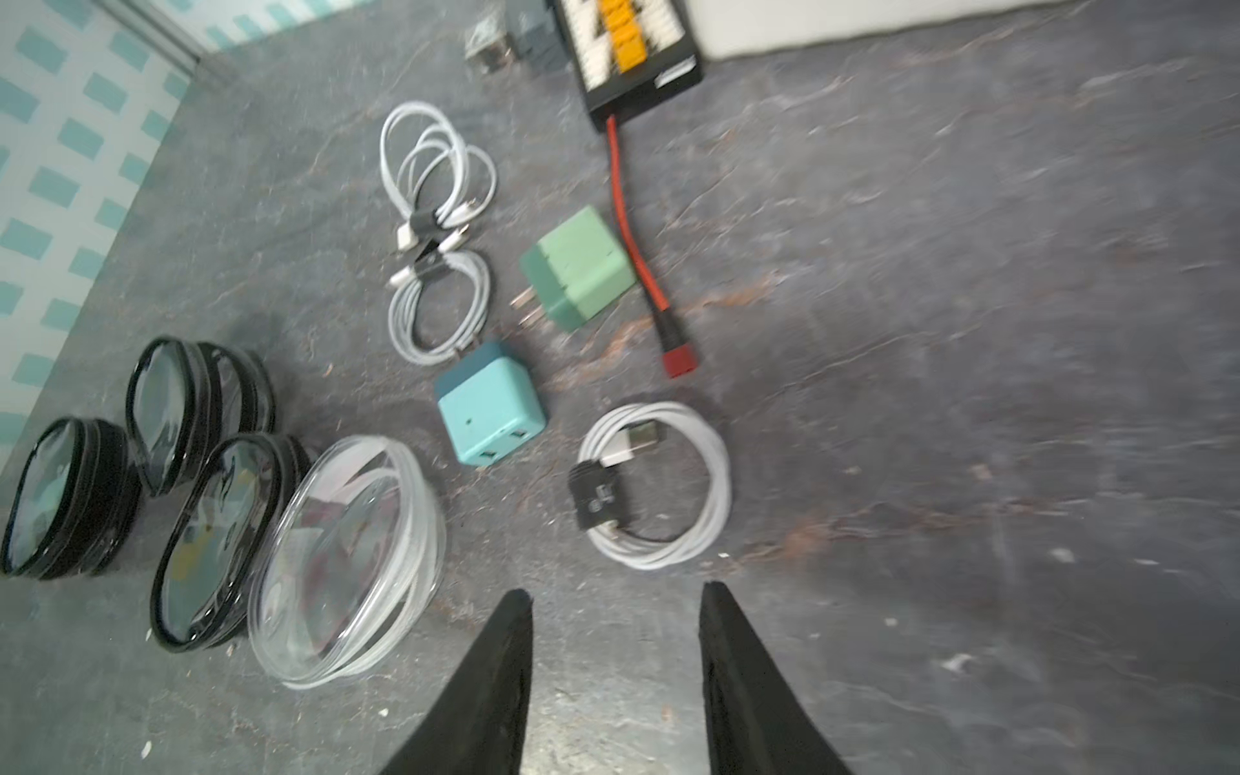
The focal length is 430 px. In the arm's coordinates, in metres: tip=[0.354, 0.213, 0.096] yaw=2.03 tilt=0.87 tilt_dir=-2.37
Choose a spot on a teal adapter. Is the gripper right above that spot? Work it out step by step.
Teal adapter: pixel (484, 391)
Where the gripper would land: (688, 587)
Gap right in the image ≈ -0.087 m
Gap up in the image ≈ 0.079 m
Image right, in the arm's axes = (cos(yaw), sin(yaw)) = (cos(2.03), sin(2.03)) = (-0.443, 0.896)
Image up, in the arm's axes = (-sin(yaw), cos(yaw)) = (-0.896, -0.443)
Move = gap right × image right + gap up × image up = -0.087 × (-0.443, 0.896) + 0.079 × (-0.896, -0.443) = (-0.032, -0.113) m
Target = tip + move = (0.354, 0.213) + (-0.032, -0.113) = (0.322, 0.100) m
Distance to move = √((-0.032)² + (-0.113)²) = 0.117 m
Lined up (within 0.02 m)? 0.117 ≥ 0.02, so no
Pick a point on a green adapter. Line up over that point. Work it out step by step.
Green adapter: pixel (575, 267)
Where the gripper would land: (688, 587)
Gap right in the image ≈ -0.041 m
Gap up in the image ≈ 0.131 m
Image right, in the arm's axes = (cos(yaw), sin(yaw)) = (cos(2.03), sin(2.03)) = (-0.443, 0.896)
Image up, in the arm's axes = (-sin(yaw), cos(yaw)) = (-0.896, -0.443)
Move = gap right × image right + gap up × image up = -0.041 × (-0.443, 0.896) + 0.131 × (-0.896, -0.443) = (-0.099, -0.095) m
Target = tip + move = (0.354, 0.213) + (-0.099, -0.095) = (0.255, 0.118) m
Distance to move = √((-0.099)² + (-0.095)²) = 0.137 m
Already lined up (within 0.02 m)? 0.137 ≥ 0.02, so no
